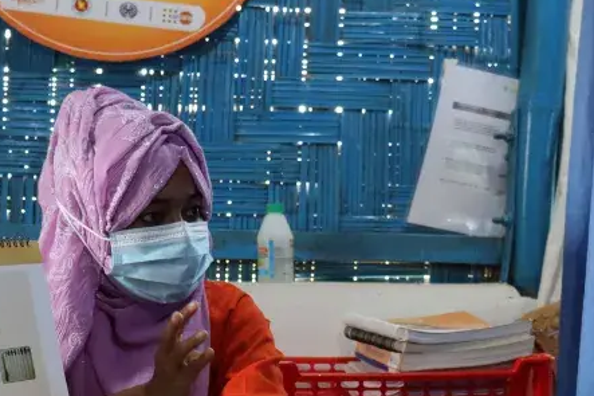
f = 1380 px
what is distance of the surgical face mask to the camera
I need it in metres. Number only. 1.76
Report the depth value at the white plastic bottle. I need it in metres. Number only. 2.29
Quick one: depth of the spot at (423, 218), in metres? Number only. 2.38
Need depth of the notebook on shelf seen at (443, 326) from the camera. I need it in metres. Number only. 2.07
